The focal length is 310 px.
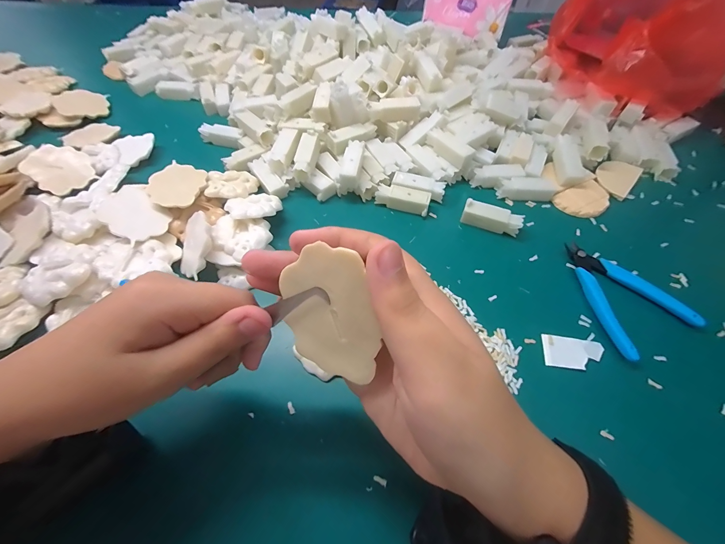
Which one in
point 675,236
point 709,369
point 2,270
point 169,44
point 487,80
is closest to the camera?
point 709,369

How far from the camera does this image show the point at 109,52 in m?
0.522

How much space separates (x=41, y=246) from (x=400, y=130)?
406 mm

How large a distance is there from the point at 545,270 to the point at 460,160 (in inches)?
6.04

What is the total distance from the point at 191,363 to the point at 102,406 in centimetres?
3.8

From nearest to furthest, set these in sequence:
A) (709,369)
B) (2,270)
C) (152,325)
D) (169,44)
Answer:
1. (152,325)
2. (709,369)
3. (2,270)
4. (169,44)

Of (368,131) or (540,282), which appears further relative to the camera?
(368,131)

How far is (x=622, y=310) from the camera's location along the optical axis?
0.281 meters

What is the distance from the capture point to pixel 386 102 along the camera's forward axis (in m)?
0.373

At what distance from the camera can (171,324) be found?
145 mm

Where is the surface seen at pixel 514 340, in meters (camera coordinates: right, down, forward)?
(0.133, 0.060, 0.269)

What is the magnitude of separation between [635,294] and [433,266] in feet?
0.620

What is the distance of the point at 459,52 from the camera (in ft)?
1.510

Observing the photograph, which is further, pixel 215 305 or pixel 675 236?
pixel 675 236

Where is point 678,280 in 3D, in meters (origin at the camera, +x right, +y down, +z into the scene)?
(0.315, 0.008, 0.305)

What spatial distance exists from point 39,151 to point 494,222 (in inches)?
20.42

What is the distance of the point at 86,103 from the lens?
44.4 cm

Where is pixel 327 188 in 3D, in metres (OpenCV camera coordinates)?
(-0.040, -0.097, 0.353)

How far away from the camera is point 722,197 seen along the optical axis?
14.42 inches

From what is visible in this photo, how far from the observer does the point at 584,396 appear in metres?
0.244

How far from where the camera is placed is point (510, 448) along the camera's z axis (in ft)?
0.363

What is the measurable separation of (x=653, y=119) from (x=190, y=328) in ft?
1.967
